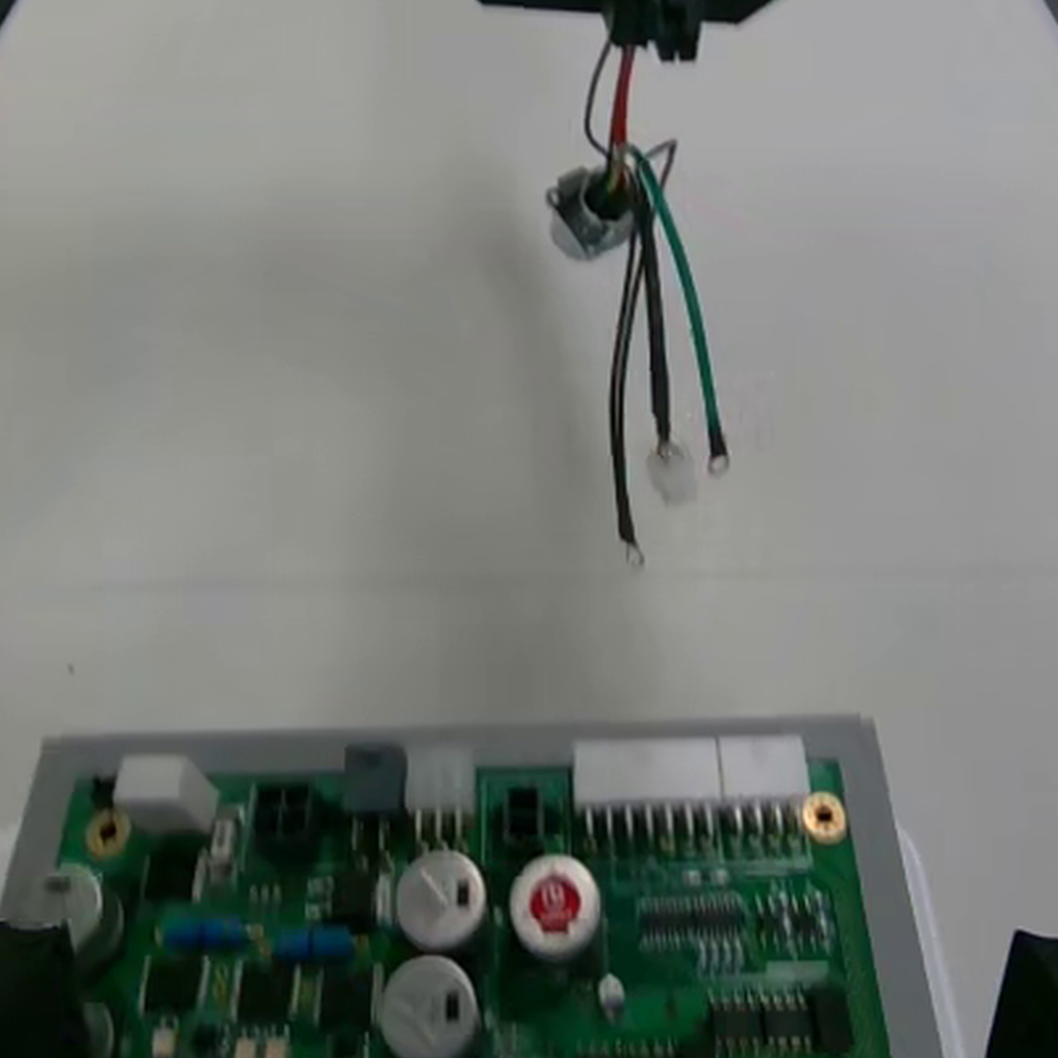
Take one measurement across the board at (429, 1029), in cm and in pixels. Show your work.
True size ~ 15.2 cm
Edge pixels: (117, 1029), (885, 1029)
Apparent size = 885 - 117 = 768 px
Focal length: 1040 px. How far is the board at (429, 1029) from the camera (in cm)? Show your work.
Depth = focal length * true size / apparent size = 1040 * 15.2 / 768 = 20.6 cm
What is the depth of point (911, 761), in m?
0.38
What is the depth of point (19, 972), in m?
0.09
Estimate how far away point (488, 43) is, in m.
0.69
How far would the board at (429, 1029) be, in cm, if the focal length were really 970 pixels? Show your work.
Depth = focal length * true size / apparent size = 970 * 15.2 / 768 = 19.2 cm
